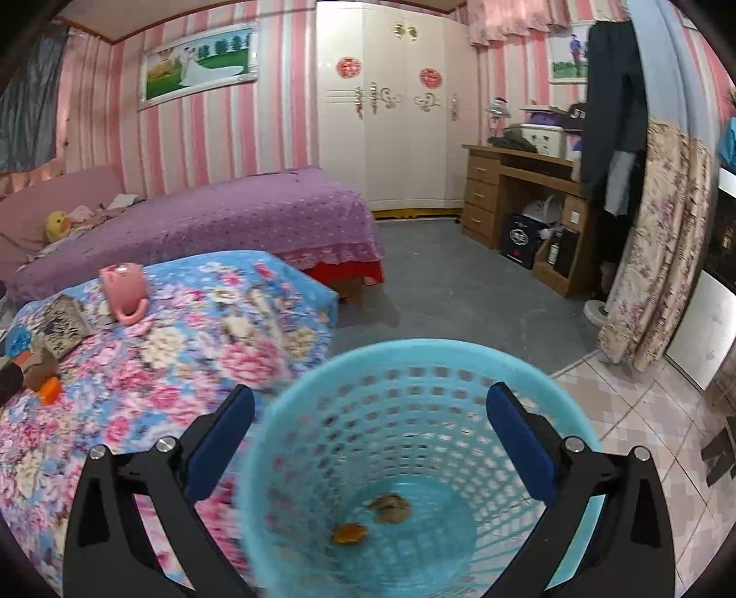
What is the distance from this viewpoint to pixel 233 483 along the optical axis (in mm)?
138

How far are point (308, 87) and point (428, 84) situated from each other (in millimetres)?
1184

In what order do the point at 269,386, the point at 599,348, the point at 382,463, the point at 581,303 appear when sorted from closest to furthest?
the point at 269,386 < the point at 382,463 < the point at 599,348 < the point at 581,303

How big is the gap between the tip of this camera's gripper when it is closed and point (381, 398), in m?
0.142

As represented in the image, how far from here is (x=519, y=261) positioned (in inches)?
65.23

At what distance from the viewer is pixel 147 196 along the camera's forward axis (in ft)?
7.142

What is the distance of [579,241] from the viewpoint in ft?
3.730

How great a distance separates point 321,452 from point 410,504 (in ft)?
0.578

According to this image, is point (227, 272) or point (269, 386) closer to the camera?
point (269, 386)

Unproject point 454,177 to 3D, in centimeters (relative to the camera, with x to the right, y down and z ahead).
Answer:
(82.4, -120.0, 246.7)

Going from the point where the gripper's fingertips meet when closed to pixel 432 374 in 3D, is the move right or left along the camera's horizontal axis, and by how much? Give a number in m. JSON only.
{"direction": "right", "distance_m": 0.059}

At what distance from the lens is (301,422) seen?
203 millimetres

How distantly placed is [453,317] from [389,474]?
918 millimetres

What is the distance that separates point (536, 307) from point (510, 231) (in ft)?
2.325

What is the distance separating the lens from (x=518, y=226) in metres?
1.630

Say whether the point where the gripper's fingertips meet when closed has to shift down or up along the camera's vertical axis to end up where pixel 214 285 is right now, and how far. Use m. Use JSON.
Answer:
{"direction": "up", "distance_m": 0.059}

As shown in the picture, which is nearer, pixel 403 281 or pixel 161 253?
pixel 161 253

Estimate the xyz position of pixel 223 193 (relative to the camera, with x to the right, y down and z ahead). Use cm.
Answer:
(-75.9, -56.5, 126.4)

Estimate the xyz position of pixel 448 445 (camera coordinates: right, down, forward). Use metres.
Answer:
(0.092, 0.166, 0.289)

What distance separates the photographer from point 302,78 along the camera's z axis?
212.3 cm

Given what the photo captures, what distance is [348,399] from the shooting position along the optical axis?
24.2cm

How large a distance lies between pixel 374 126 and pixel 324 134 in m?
0.428

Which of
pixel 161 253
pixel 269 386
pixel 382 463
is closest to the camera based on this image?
pixel 269 386

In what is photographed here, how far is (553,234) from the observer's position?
1398 mm

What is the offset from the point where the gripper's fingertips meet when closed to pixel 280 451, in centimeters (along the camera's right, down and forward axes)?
(-6.4, 7.0, 4.5)

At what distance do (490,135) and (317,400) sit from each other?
2563 mm

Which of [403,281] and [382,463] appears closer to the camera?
[382,463]
